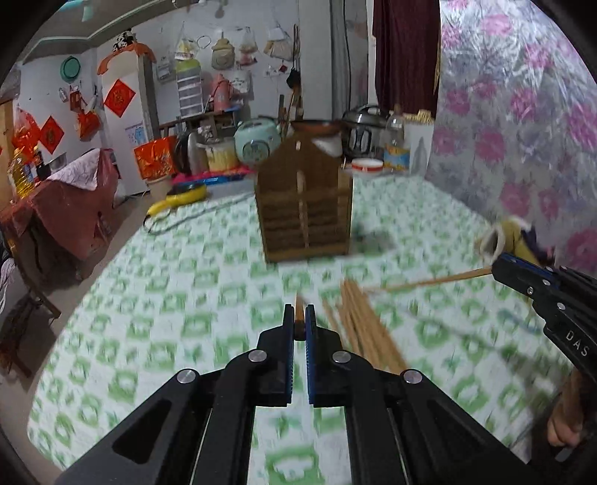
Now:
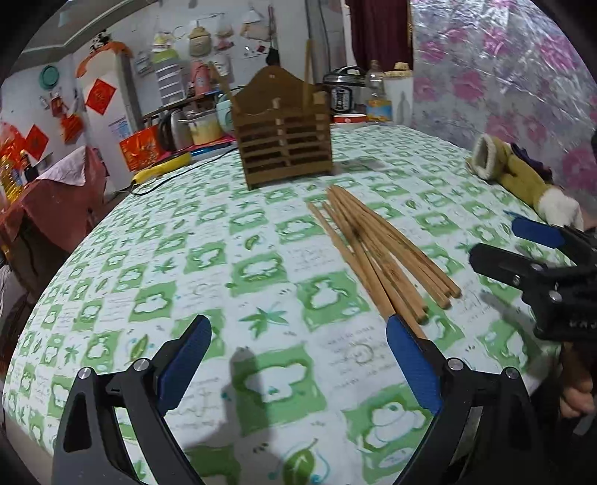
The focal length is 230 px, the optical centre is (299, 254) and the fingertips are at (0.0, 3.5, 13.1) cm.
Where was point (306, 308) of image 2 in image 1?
[317, 417]
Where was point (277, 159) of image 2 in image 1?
[296, 239]
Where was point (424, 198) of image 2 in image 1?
[427, 299]
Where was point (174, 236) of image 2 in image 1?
[198, 315]
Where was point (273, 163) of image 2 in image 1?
[292, 244]
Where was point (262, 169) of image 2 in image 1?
[281, 249]
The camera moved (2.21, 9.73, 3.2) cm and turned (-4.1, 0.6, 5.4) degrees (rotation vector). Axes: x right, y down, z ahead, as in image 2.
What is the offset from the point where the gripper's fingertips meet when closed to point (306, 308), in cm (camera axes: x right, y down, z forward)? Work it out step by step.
Match in image 1: (317, 417)
Lens distortion: too large to triangulate
Estimated depth ≈ 14.8 cm
Right of the camera = (x − centre x) × depth ÷ focal length = (306 − 299) × 14.8 ÷ 230 = 0.5 cm
Down from the camera = (y − centre y) × depth ÷ focal length = (308 − 254) × 14.8 ÷ 230 = 3.5 cm
From the fingertips = (right, down, depth) − fingertips = (0.5, 3.5, 14.8) − (0.0, 3.5, 13.1) = (0.5, 0.0, 1.7) cm
Between the fingers? no
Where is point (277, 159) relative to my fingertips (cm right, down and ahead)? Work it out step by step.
Match in image 1: (296, 239)
Lens distortion: too large to triangulate
Estimated depth ≈ 32.5 cm
Right of the camera ≈ -3.4 cm
Down from the camera ≈ -14.4 cm
From the fingertips = (right, down, depth) − fingertips = (-3.4, -14.4, 32.5) − (0.0, 3.5, 13.1) = (-3.4, -17.9, 19.4) cm
Between the fingers? no
